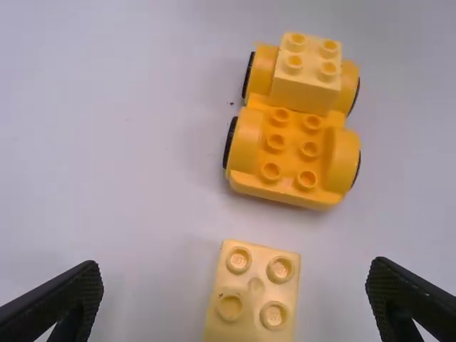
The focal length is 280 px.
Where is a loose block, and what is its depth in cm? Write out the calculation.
Location: (255, 286)
Opposite edges: (212, 290), (297, 297)
Size in the image = sqrt((297 - 212)^2 + (297 - 290)^2) = 85 px
Real size ≈ 3.2 cm
Distance = focal length * real size / size in the image = 280 * 3.2 / 85 = 10.5 cm
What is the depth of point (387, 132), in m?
0.168
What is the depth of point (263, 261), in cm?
10.8
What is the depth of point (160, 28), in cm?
19.5
